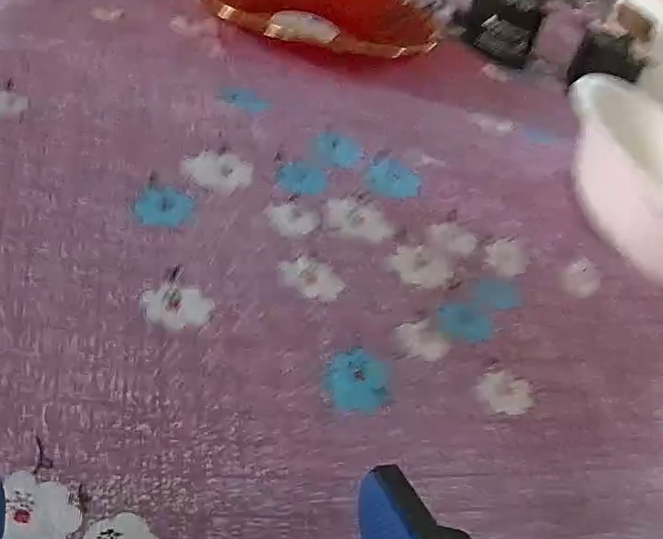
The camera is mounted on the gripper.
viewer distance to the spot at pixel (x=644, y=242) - 25.0 centimetres
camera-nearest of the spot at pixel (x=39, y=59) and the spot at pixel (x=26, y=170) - The spot at pixel (x=26, y=170)
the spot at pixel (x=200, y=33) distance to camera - 30.7 centimetres
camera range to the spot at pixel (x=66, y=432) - 12.9 centimetres
